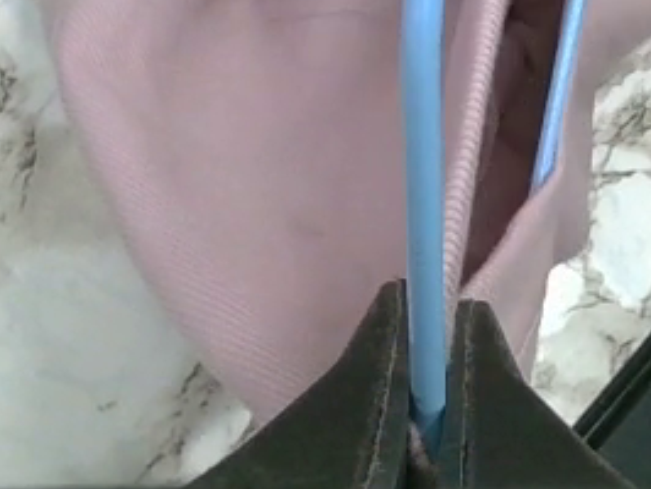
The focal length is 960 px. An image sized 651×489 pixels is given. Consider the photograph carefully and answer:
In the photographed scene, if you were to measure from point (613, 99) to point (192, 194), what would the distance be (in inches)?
7.86

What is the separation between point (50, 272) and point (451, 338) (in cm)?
19.8

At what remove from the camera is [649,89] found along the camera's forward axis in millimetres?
374

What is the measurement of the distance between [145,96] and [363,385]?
158 millimetres

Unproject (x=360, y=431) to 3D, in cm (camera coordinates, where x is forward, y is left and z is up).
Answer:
(9.4, -0.4, -1.8)

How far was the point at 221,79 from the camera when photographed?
0.260 meters

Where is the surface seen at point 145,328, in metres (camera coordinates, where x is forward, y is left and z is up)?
(0.301, 0.052, -0.025)

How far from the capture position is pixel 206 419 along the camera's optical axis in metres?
0.300

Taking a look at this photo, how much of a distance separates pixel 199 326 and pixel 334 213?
0.046m

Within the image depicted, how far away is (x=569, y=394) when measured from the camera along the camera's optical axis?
0.334 m

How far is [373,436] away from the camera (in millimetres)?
92

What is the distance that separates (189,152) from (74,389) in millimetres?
87

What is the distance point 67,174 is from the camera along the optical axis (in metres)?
0.304

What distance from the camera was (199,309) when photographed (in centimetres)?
21.8

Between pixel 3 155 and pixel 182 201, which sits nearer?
pixel 182 201

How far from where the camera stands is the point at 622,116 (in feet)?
1.206

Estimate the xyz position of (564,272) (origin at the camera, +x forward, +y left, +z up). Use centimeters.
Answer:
(34.3, -8.7, -1.0)

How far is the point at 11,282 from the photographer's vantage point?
0.963ft
